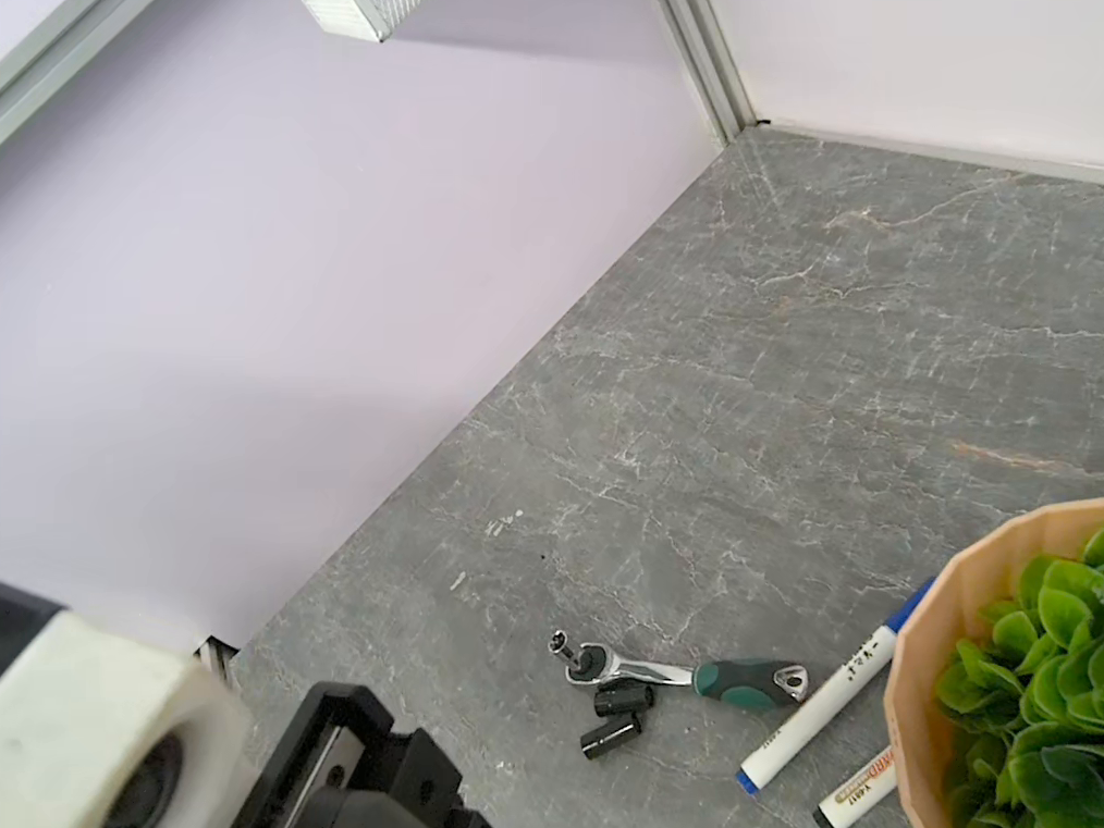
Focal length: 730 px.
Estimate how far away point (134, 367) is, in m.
0.591
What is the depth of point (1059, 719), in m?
0.215
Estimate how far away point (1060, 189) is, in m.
0.476
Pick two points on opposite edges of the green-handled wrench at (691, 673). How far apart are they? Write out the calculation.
Physical span: about 14.7 cm
Edges: (560, 657), (808, 689)
Span in the image = sqrt((808 - 560)^2 + (689 - 657)^2) = 250 px
